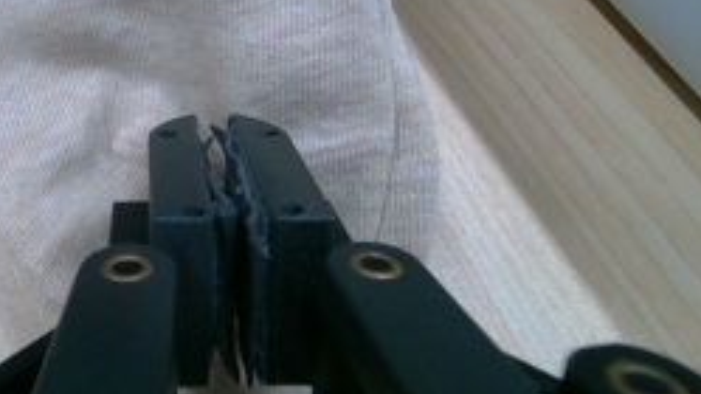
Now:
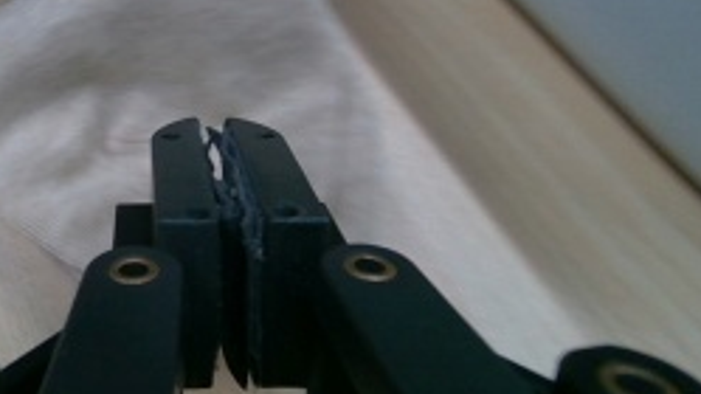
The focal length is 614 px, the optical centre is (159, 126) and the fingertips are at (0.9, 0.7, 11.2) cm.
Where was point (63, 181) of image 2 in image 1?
[57, 179]
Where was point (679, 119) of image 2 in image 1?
out of view
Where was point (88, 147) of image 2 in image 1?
[90, 143]
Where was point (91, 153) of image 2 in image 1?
[93, 151]
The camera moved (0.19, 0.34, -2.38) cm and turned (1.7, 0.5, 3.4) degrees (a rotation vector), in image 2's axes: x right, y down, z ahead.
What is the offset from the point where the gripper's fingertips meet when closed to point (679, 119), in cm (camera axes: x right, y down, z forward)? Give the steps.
Match in image 1: out of view, so can't triangulate
Estimated depth ≈ 13.6 cm
Right of the camera ≈ 11.7 cm
Down from the camera ≈ -0.1 cm
Offset = (right, down, depth) − fingertips = (11.7, -0.1, 13.6) − (0.9, 0.7, 11.2) = (10.8, -0.8, 2.4) cm
Between the fingers? no
